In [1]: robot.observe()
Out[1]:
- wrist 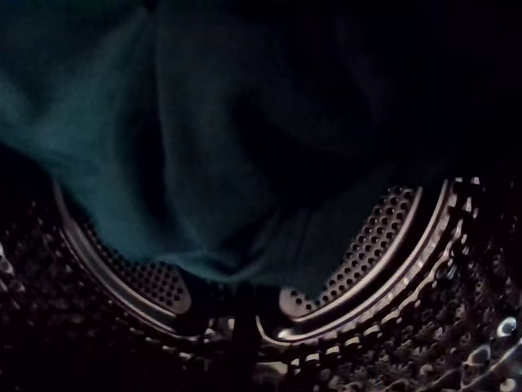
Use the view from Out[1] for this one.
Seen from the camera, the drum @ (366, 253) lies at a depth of 80 mm.
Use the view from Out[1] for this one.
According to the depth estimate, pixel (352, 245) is 81 mm from the camera.
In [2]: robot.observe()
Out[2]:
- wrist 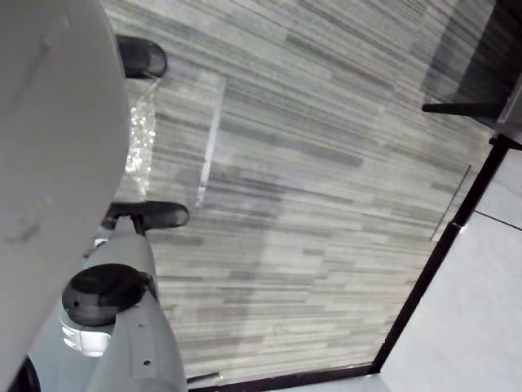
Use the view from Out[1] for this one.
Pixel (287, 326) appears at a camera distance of 85 mm.
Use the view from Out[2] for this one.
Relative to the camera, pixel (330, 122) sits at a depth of 722 mm.
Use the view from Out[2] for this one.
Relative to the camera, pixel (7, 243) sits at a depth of 108 mm.
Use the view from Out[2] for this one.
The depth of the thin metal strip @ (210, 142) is 626 mm.
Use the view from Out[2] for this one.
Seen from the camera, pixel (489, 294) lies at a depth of 846 mm.
